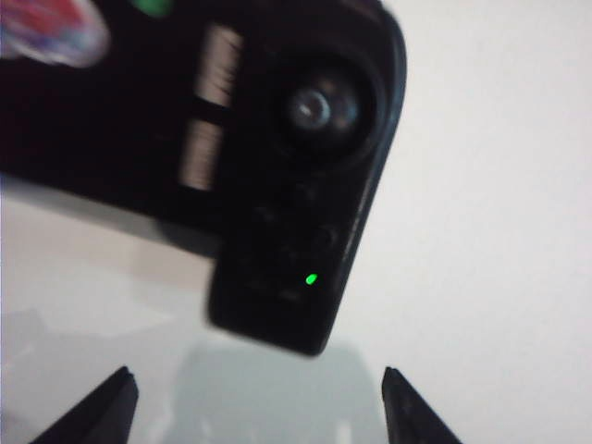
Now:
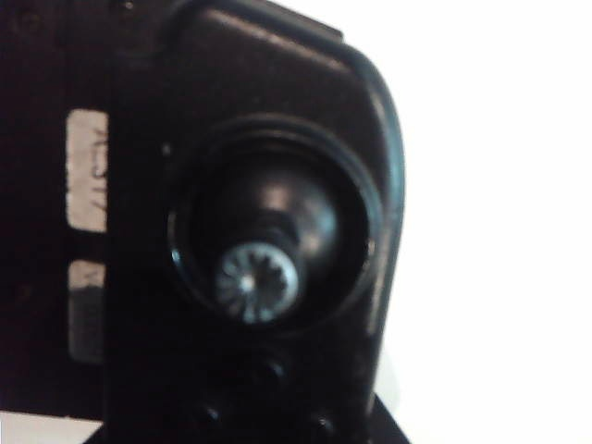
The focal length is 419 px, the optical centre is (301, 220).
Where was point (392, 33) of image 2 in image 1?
out of view
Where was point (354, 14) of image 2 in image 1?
out of view
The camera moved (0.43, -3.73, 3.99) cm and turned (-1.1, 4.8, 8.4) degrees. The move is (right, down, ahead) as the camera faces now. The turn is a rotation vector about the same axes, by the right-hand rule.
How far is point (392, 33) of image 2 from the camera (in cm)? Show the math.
In image 1: out of view, so can't triangulate
Estimated depth ~ 9.0 cm
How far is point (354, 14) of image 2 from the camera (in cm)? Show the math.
In image 1: out of view, so can't triangulate
Estimated depth ~ 8.9 cm
